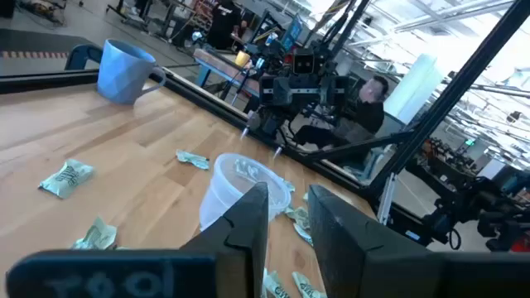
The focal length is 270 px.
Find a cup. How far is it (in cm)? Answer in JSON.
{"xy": [127, 65], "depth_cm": 47.8}
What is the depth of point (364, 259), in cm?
6.1
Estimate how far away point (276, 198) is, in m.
0.357
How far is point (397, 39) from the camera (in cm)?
413.0
